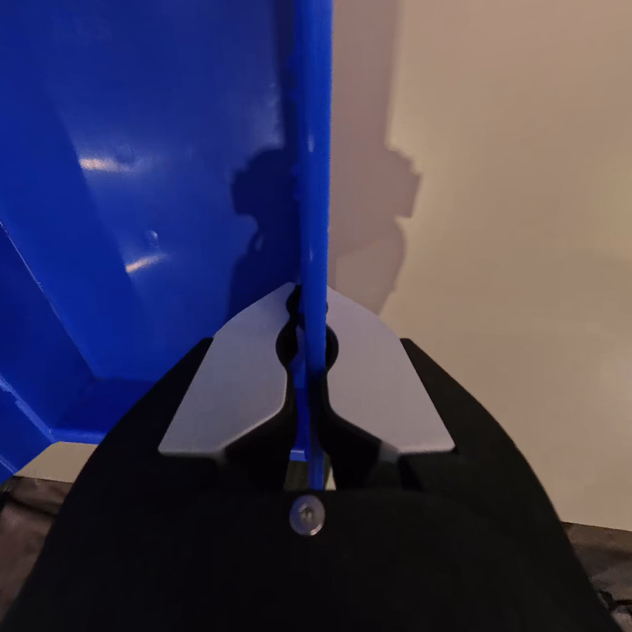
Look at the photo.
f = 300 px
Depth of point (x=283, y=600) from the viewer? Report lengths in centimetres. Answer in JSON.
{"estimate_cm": 4.3}
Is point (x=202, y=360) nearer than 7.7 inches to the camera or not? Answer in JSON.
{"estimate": true}
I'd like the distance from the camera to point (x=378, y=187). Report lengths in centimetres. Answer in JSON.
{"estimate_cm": 15.1}
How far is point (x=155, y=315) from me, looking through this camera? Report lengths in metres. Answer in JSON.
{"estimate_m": 0.205}
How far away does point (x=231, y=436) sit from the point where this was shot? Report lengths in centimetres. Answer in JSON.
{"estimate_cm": 6.7}
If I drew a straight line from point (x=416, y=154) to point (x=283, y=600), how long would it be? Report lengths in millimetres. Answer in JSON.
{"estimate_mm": 162}
